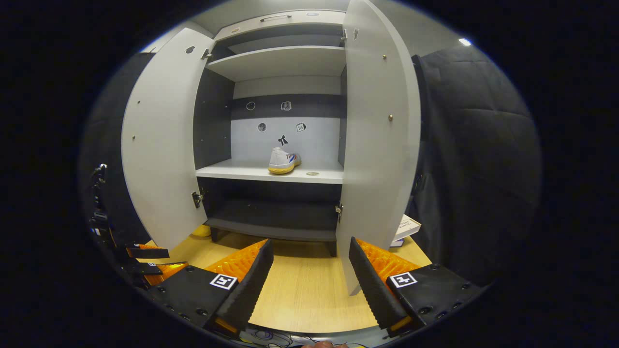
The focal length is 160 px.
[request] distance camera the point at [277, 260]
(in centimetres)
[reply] 42.3 cm
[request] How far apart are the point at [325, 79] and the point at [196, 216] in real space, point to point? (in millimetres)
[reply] 769 mm
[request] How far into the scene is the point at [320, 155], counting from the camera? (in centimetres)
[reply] 64.7 cm
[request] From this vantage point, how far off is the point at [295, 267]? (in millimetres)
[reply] 397 mm
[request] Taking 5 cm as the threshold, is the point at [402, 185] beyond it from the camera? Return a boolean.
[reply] True
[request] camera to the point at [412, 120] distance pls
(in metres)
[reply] 0.102 m
